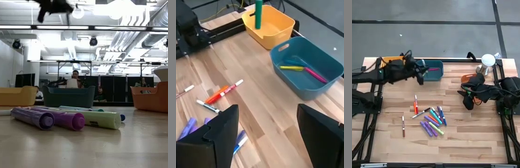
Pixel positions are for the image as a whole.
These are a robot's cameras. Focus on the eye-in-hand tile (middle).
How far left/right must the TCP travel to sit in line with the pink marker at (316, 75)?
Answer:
Roughly 7.5 in to the right.
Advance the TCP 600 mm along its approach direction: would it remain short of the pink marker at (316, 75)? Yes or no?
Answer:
no
